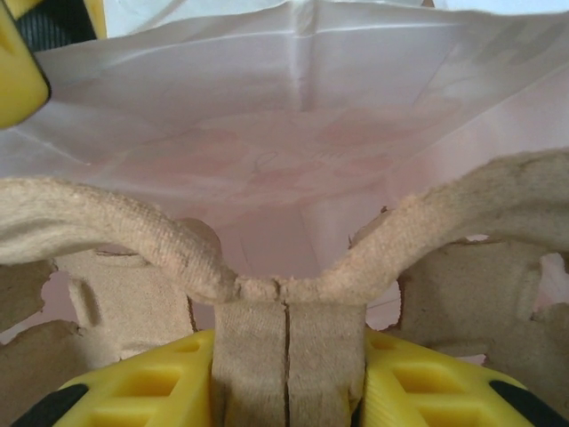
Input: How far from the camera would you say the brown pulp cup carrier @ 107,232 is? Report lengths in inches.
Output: 2.6
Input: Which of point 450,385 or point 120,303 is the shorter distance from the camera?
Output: point 450,385
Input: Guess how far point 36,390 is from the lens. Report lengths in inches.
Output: 3.9
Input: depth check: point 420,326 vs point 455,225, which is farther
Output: point 420,326
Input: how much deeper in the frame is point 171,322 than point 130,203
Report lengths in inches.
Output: 1.3
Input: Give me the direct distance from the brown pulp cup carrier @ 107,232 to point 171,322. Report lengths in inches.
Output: 1.6
